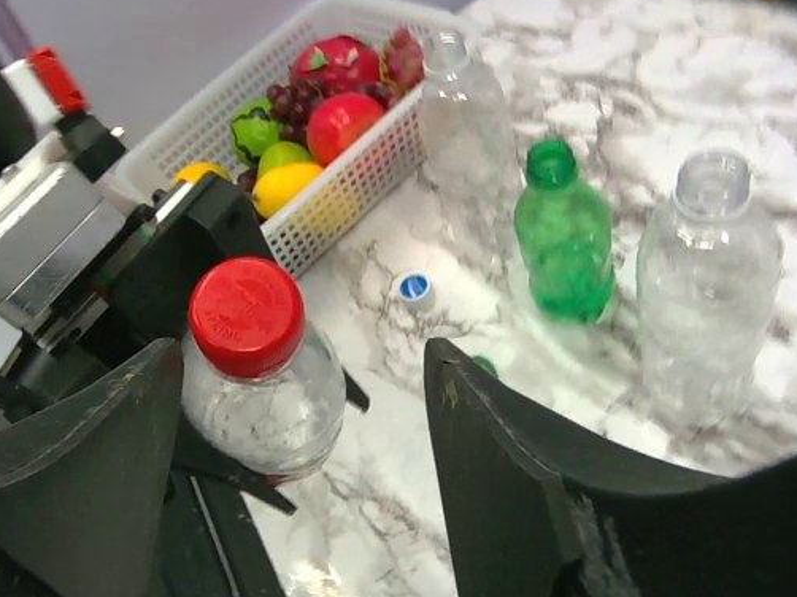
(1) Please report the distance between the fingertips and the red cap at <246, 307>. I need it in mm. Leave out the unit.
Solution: 26
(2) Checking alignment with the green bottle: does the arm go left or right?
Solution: right
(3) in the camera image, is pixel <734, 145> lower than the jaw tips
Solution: no
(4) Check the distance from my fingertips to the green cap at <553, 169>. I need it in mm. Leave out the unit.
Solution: 281
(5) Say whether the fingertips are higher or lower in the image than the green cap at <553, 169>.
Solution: lower
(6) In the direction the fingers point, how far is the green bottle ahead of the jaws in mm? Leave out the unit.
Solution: 195
